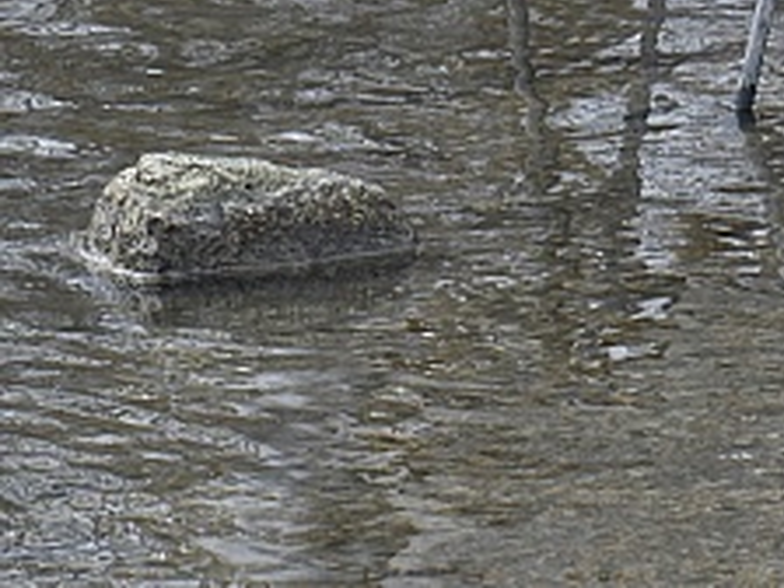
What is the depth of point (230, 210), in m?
8.758
